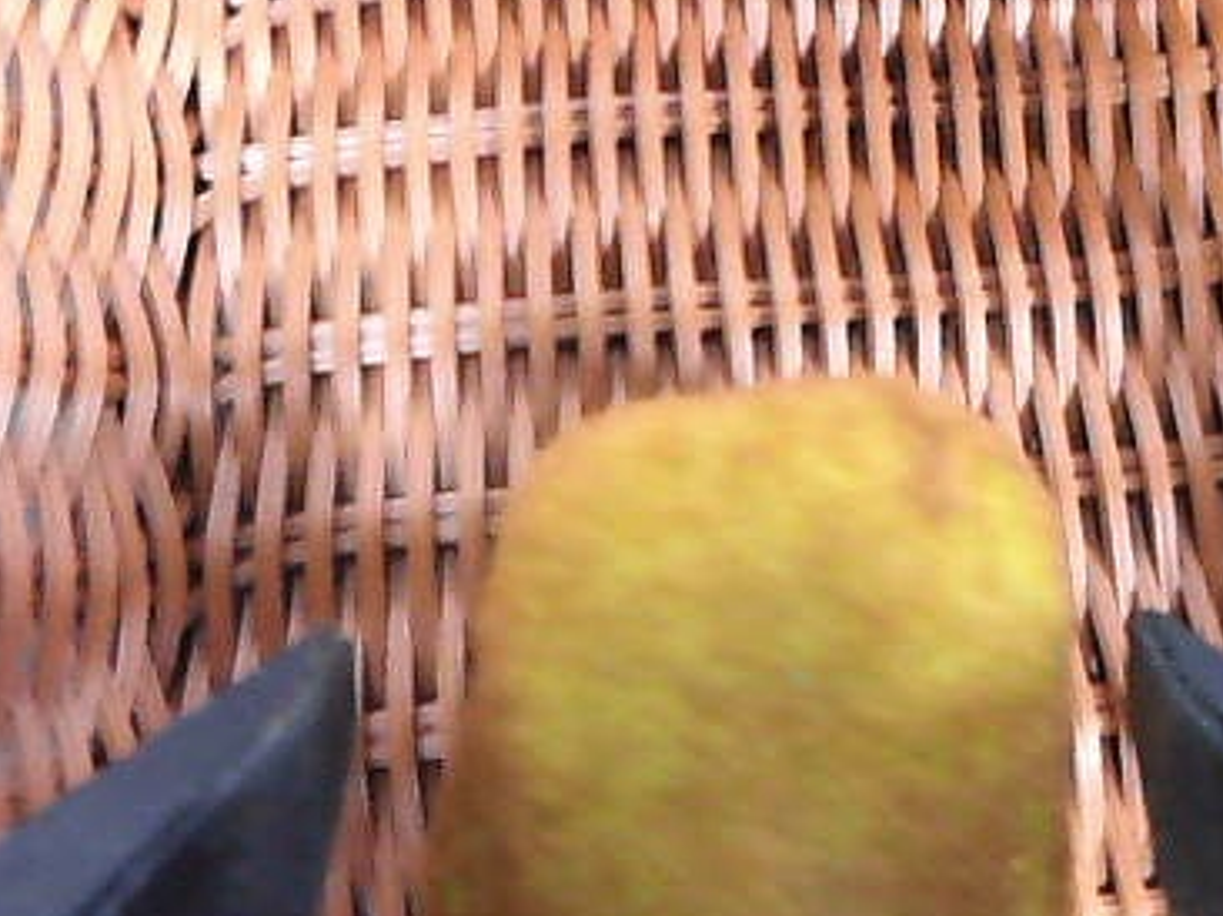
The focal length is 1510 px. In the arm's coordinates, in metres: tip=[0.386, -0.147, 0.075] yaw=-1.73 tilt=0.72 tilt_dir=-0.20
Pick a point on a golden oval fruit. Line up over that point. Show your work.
Golden oval fruit: pixel (760, 753)
Going straight down, the gripper lands at: (759, 664)
Gap right in the picture ~ -0.001 m
Gap up in the picture ~ -0.008 m
Picture right, in the arm's axes = (cos(yaw), sin(yaw)) = (cos(-1.73), sin(-1.73)) = (-0.159, -0.987)
Picture up, in the arm's axes = (-sin(yaw), cos(yaw)) = (0.987, -0.159)
Move = gap right * picture right + gap up * picture up = -0.001 * (-0.159, -0.987) + (-0.008) * (0.987, -0.159) = (-0.008, 0.002) m
Target = tip + move = (0.386, -0.147) + (-0.008, 0.002) = (0.378, -0.145) m
Distance to move = sqrt((-0.008)**2 + 0.002**2) = 0.008 m
Lined up already (within 0.02 m)? 0.008 < 0.02, so yes
